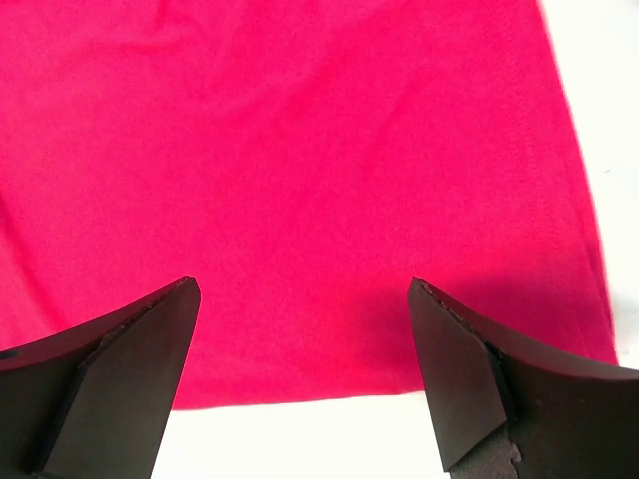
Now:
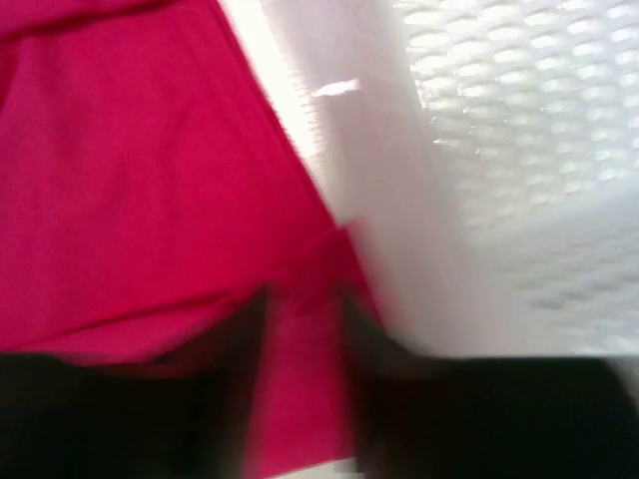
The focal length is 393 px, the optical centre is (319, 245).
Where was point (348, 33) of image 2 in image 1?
out of view
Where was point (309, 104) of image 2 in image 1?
out of view
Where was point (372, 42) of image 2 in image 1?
out of view
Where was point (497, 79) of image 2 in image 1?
out of view
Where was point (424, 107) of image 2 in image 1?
out of view
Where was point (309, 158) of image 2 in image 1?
out of view
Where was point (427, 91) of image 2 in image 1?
out of view
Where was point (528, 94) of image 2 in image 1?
out of view
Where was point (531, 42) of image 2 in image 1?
out of view
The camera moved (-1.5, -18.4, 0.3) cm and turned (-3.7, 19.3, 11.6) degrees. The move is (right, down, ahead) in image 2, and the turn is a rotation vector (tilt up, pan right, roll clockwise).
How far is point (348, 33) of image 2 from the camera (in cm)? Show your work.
Match in image 1: out of view, so can't triangulate
Estimated depth ≈ 17.1 cm
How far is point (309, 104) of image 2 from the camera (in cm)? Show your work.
Match in image 1: out of view, so can't triangulate
Estimated depth ≈ 17.9 cm
